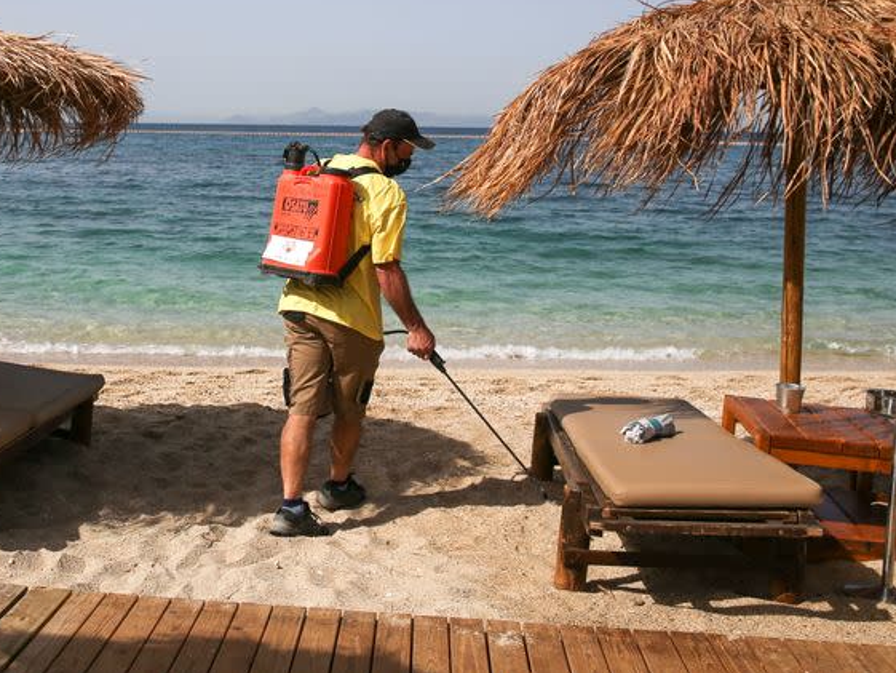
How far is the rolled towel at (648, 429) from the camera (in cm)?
367.2
